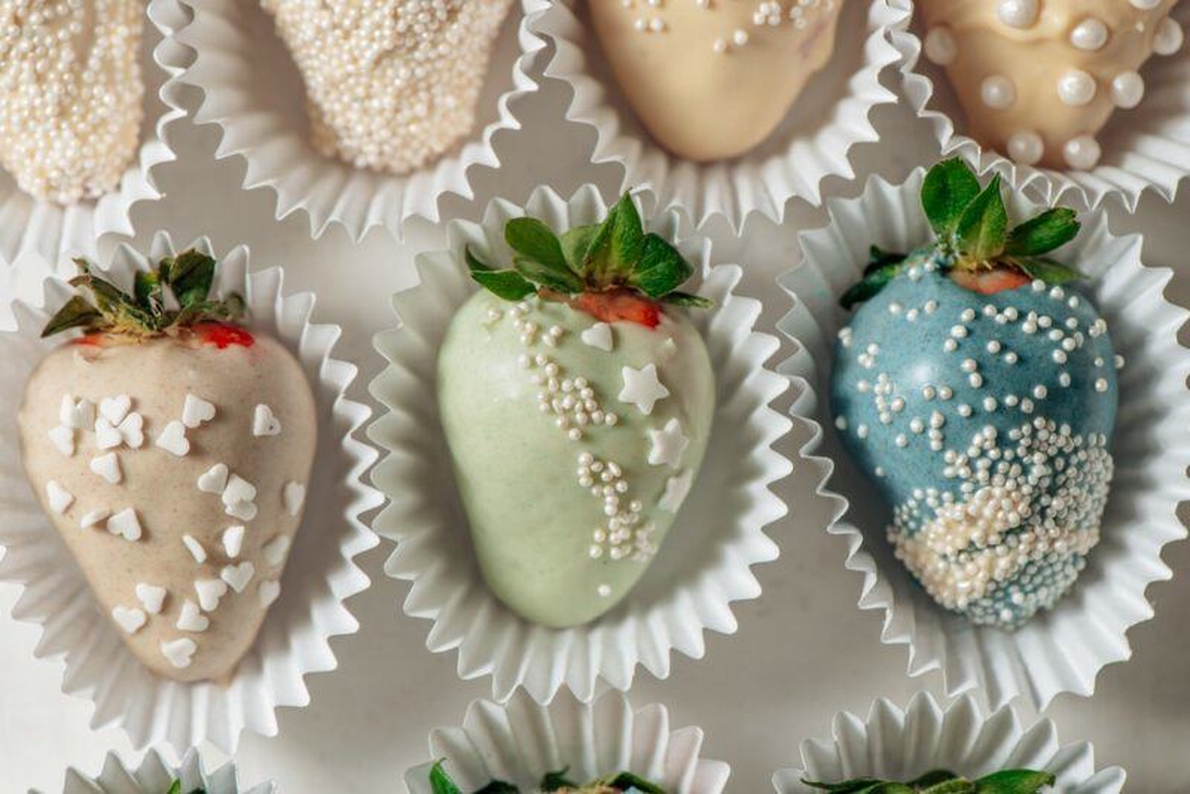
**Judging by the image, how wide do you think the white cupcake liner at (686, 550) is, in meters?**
0.059m

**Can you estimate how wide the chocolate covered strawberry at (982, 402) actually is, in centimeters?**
3.8cm, roughly.

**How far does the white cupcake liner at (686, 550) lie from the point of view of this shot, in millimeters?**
The camera is 255mm from the white cupcake liner at (686, 550).

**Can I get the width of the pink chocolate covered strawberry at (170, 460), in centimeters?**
3.8cm or so.

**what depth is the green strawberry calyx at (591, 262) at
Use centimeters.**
About 23.6cm.

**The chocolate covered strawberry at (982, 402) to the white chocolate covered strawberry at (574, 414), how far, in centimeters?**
Best guess: 5.4cm.

